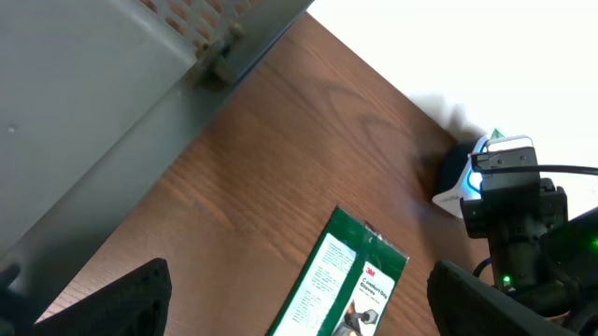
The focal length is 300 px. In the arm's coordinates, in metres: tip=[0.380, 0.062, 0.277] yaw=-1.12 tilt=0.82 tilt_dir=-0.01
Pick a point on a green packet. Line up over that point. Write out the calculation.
Green packet: at (343, 287)
Going straight down, the gripper lands at: (189, 254)
Gap right in the picture ≈ 0.197 m
Gap up in the picture ≈ -0.041 m
Picture right, in the arm's axes = (cos(yaw), sin(yaw)) = (cos(-1.12), sin(-1.12)) = (0.436, -0.900)
Picture up, in the arm's axes = (-sin(yaw), cos(yaw)) = (0.900, 0.436)
Move = gap right * picture right + gap up * picture up = 0.197 * (0.436, -0.900) + (-0.041) * (0.900, 0.436) = (0.049, -0.195) m
Target = tip + move = (0.380, 0.062) + (0.049, -0.195) = (0.429, -0.133) m
Distance to move = sqrt(0.049^2 + (-0.195)^2) = 0.201 m
Lined up before moving (within 0.02 m)? 0.201 >= 0.02, so no
